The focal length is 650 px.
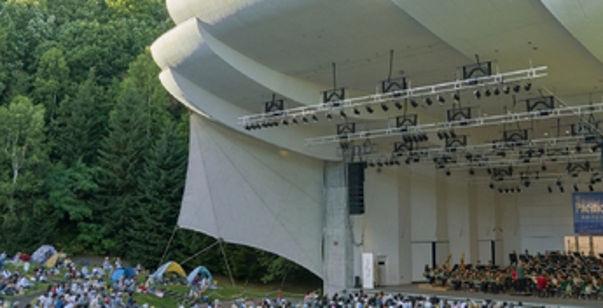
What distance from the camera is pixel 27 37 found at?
44.0 meters

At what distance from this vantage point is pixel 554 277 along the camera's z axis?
2440 cm

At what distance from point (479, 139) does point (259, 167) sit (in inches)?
390

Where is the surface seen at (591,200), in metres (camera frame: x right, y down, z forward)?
(11.99, 1.92, 26.22)

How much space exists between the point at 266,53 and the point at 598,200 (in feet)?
49.1

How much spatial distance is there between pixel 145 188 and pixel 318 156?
12710mm

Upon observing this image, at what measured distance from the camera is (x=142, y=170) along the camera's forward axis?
37.6 metres

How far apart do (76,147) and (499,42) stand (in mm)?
28596

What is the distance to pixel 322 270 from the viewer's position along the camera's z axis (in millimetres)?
28373

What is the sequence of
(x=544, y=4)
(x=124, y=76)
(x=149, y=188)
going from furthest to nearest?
(x=124, y=76)
(x=149, y=188)
(x=544, y=4)

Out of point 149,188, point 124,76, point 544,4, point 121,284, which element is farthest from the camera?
point 124,76

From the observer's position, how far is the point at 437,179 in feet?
104

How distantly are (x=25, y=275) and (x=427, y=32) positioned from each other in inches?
695

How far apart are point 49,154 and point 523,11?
31476mm

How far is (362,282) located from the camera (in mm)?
26961

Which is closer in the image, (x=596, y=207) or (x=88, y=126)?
(x=596, y=207)

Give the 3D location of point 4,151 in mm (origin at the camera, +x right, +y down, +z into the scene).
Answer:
(-14930, -193, 34558)

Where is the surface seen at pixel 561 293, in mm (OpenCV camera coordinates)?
(9420, 5017, 23209)

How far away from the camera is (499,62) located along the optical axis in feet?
59.6

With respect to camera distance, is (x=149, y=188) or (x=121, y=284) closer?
(x=121, y=284)

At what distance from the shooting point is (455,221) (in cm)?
3284

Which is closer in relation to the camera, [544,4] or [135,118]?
[544,4]

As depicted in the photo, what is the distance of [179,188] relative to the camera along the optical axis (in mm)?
36360
